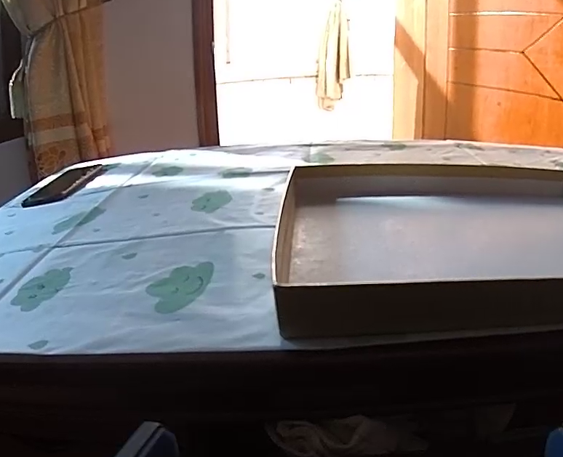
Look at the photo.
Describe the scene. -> A table indoors is covered with a white cloth printed with green cloud-like shapes, and a shallow open box and a dark, flat phone-like object rest on it. Behind it are a patterned curtain, a bright doorway and an orange-brown wooden door. A pale cloth hangs in the bright area beyond the doorway.
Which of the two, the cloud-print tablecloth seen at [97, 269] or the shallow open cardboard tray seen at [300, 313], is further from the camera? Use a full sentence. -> Between the cloud-print tablecloth seen at [97, 269] and the shallow open cardboard tray seen at [300, 313], the one lying at greater depth is the cloud-print tablecloth.
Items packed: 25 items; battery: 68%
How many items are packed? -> 25 items
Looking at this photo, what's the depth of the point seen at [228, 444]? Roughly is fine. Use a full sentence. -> The z-distance from the camera to the point seen at [228, 444] is 0.20 m.
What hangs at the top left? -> It's a patterned, yellowish curtain.
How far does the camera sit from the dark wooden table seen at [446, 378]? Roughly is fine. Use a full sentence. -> The dark wooden table seen at [446, 378] is at a depth of 0.19 m.
